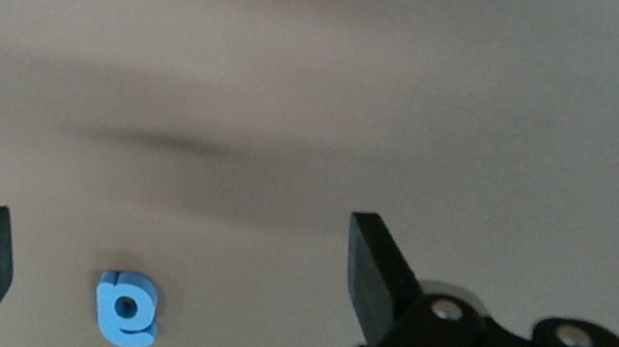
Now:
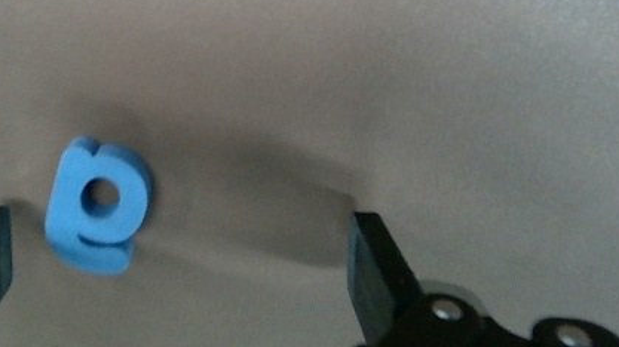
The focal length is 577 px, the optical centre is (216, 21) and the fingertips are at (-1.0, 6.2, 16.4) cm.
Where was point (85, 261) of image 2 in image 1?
[128, 342]
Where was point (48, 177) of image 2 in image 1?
[92, 303]
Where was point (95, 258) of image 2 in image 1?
[134, 339]
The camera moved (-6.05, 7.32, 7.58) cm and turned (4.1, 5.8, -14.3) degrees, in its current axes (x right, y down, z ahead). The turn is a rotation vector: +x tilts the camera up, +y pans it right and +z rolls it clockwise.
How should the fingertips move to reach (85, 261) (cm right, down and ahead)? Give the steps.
Same point in image 1: (128, 342)
Lens distortion: small
Corrected for the turn = (128, 342) rotated by (-4.1, -5.8, 14.3) degrees = (-26, 366)
Shift in x = -26 − 85 = -111 px
Pixels from centre = -26 − 216 = -242 px
Depth = (focal length × move right − pixels from centre × move ahead) / shift = (577 × (-6.05) − (-242) × 7.58) / (-111) = (-3490.85 − (-1834.36)) / (-111) = -1656.49 / (-111) = 14.9 cm
Right of the camera = (x − centre x) × depth / focal length = (85 − 216) × 14.9 / 577 = -3.4 cm
Down from the camera = (y − centre y) × depth / focal length = (261 − 21) × 14.9 / 577 = 6.2 cm
Offset = (right, down, depth) − fingertips = (-3.4, 6.2, 14.9) − (-1.0, 6.2, 16.4) = (-2.4, 0.0, -1.5) cm
Between the fingers? maybe
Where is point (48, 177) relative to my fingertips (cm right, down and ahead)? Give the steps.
Same point in image 1: (92, 303)
Lens distortion: small
Corrected for the turn = (92, 303) rotated by (-4.1, -5.8, 14.3) degrees = (-53, 316)
Shift in y = 316 − 177 = 139 px
Pixels from centre = 316 − 21 = 295 px
Depth = (focal length × move down − pixels from centre × move ahead) / shift = (577 × 7.32 − 295 × 7.58) / 139 = (4223.64 − 2236.1) / 139 = 1987.54 / 139 = 14.3 cm
Right of the camera = (x − centre x) × depth / focal length = (48 − 216) × 14.3 / 577 = -4.2 cm
Down from the camera = (y − centre y) × depth / focal length = (177 − 21) × 14.3 / 577 = 3.9 cm
Offset = (right, down, depth) − fingertips = (-4.2, 3.9, 14.3) − (-1.0, 6.2, 16.4) = (-3.2, -2.3, -2.1) cm
Between the fingers? no
